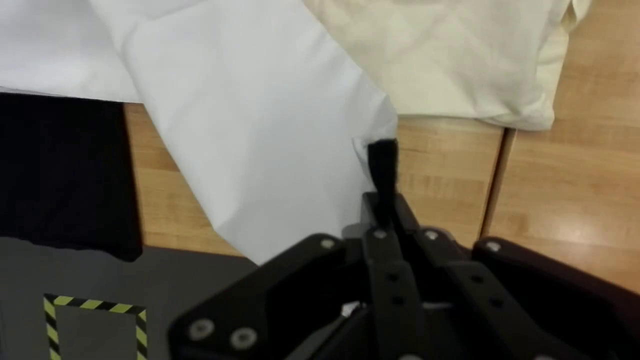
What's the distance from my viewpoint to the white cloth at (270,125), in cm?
The white cloth at (270,125) sits about 18.3 cm away.

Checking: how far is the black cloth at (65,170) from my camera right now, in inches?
Around 16.4 in.

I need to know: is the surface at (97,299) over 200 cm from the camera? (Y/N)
N

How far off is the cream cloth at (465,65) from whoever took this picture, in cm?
The cream cloth at (465,65) sits about 35.2 cm away.

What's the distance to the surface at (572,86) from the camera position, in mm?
Approximately 351 mm.

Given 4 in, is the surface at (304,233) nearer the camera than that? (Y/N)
N

